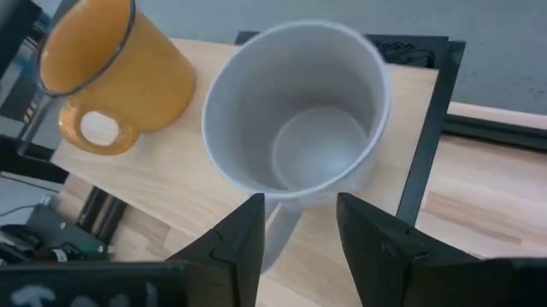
Tell me whether point 54,34 is closer to the camera than point 531,167. Write 1 for yes and 0 for no. Answer: 1
Tell me whether point 165,213 is closer to the camera than point 306,283. Write 1 for yes and 0 for no. Answer: 1
Tell me whether point 425,166 is closer to the camera than point 167,155. Write 1 for yes and 0 for no. Answer: 1
How far away from the viewer does point 529,14 sit (inches)? Digits only. Answer: 44.4
